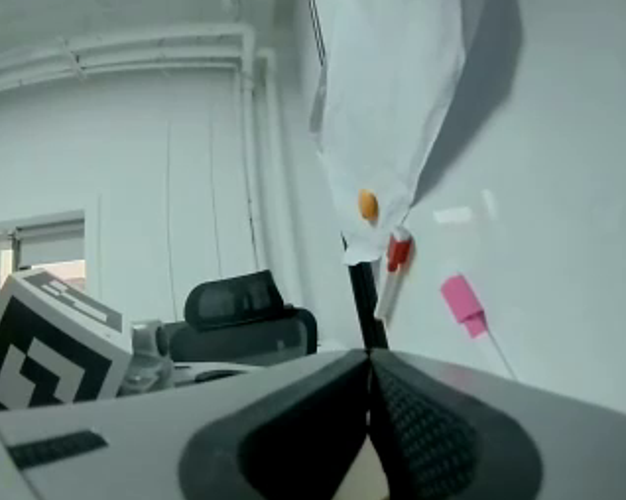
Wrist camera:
I need to know if pixel <205, 158> is closer than 3 m to the camera. Answer yes or no.
yes
What's the straight distance from pixel <304, 71> over to pixel <103, 97>? Use m.
1.61 m
What is the depth value of pixel <227, 227>? Use m.
1.96 m
Depth check: which is nearer the camera, pixel <274, 65> or pixel <335, 193>?
pixel <335, 193>
